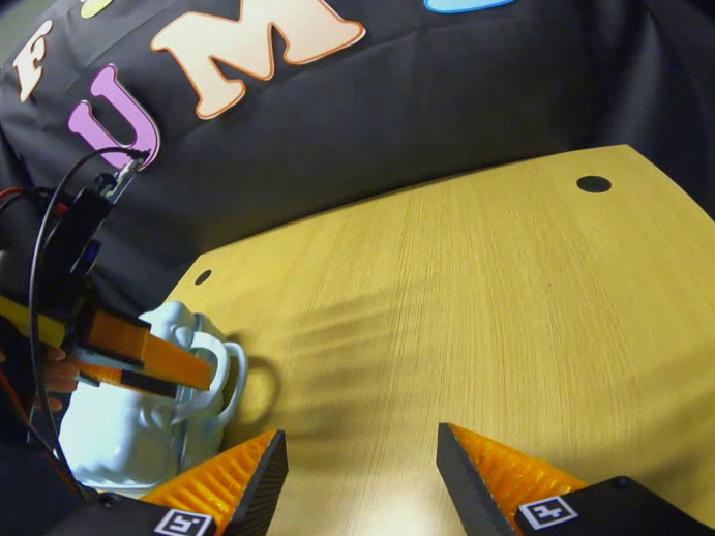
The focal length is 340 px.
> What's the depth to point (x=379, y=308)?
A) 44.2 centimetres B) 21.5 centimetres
A
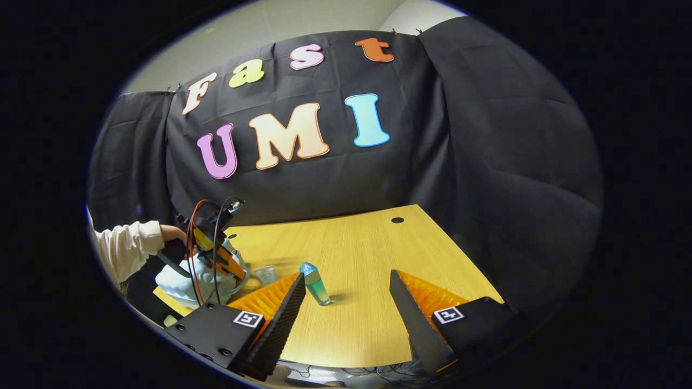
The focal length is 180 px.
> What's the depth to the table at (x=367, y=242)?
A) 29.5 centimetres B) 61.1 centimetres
B
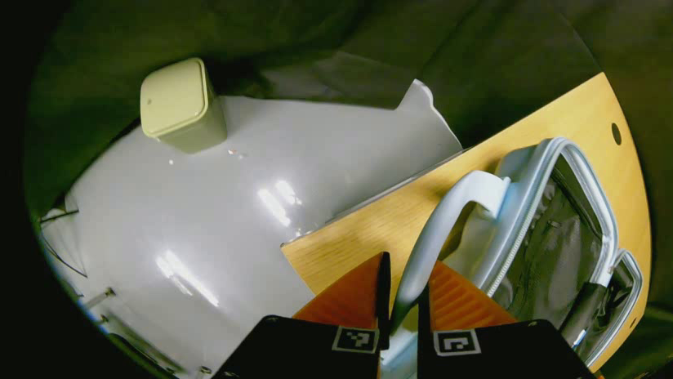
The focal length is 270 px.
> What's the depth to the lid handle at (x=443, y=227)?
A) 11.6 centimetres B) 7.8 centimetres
A
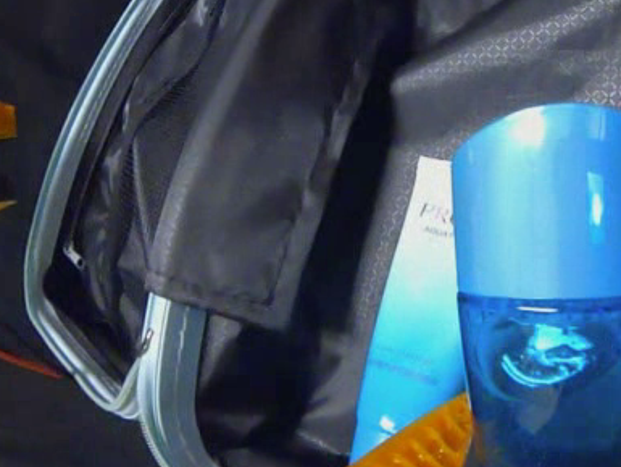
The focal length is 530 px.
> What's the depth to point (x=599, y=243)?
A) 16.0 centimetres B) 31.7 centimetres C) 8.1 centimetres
C
